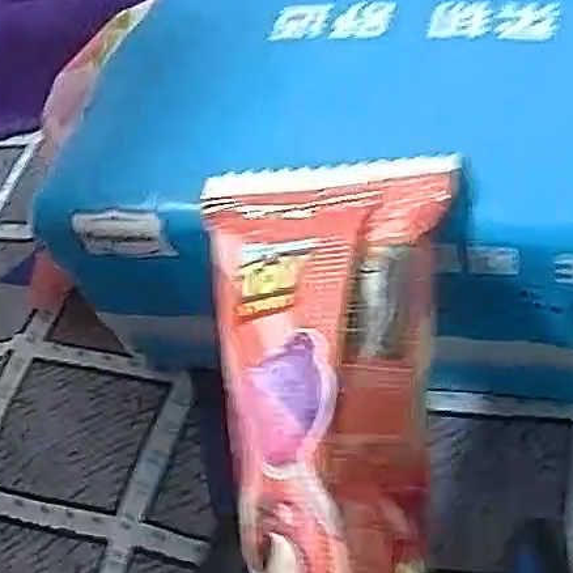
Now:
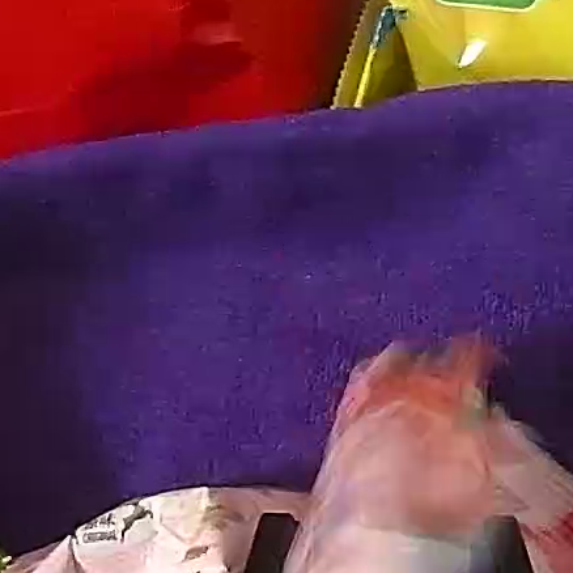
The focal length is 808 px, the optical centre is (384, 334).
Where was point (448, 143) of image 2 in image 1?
out of view
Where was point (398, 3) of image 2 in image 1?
out of view
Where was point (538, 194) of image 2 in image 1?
out of view
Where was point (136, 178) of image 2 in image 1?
out of view
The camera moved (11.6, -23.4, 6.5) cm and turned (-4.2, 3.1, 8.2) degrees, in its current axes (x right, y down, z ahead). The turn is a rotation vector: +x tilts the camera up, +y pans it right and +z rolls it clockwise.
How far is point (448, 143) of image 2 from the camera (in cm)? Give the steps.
Match in image 1: out of view, so can't triangulate
Depth ~ 17.3 cm
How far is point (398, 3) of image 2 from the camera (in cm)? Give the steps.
Match in image 1: out of view, so can't triangulate
Depth ~ 18.1 cm
